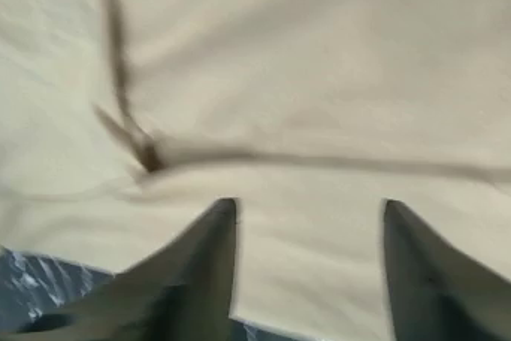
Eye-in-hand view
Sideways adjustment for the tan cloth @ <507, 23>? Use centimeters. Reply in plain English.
Measured sideways from the fingers, the position of the tan cloth is 6.5cm to the right.

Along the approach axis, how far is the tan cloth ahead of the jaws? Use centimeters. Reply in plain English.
The approach-axis offset between the TCP and the tan cloth is 7.0cm.

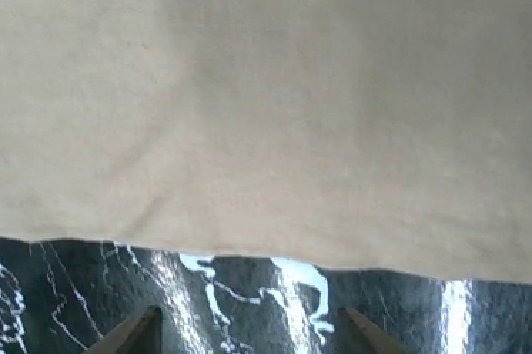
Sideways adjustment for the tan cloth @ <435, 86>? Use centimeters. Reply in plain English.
Measured sideways from the fingers, the position of the tan cloth @ <435, 86> is 5.7cm to the right.

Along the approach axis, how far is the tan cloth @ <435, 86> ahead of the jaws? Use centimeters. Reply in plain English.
The approach-axis offset between the TCP and the tan cloth @ <435, 86> is 6.2cm.

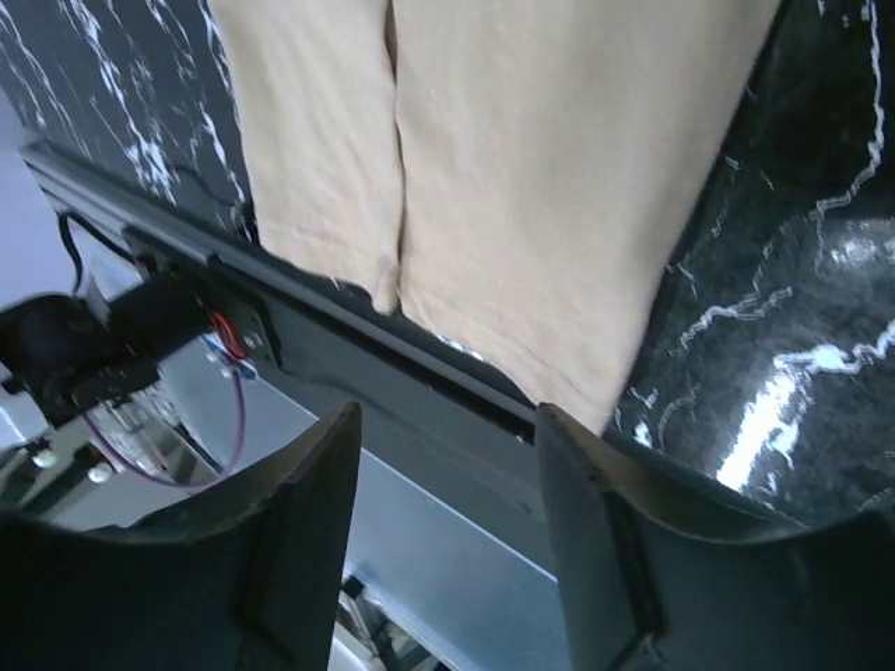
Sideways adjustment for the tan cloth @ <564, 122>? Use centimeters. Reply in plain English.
Measured sideways from the fingers, the position of the tan cloth @ <564, 122> is 3.8cm to the right.

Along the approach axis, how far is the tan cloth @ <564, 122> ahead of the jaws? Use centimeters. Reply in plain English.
The approach-axis offset between the TCP and the tan cloth @ <564, 122> is 8.5cm.

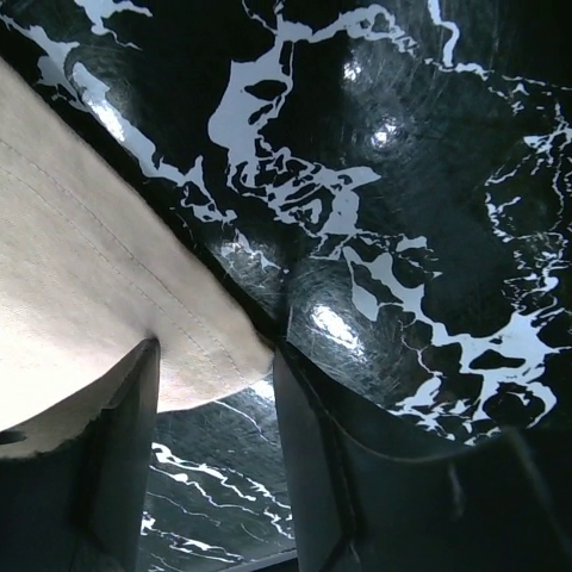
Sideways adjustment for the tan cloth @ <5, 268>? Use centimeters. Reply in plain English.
Measured sideways from the fingers, the position of the tan cloth is 5.7cm to the left.

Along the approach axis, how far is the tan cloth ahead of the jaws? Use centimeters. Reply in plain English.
The approach-axis offset between the TCP and the tan cloth is 0.6cm.

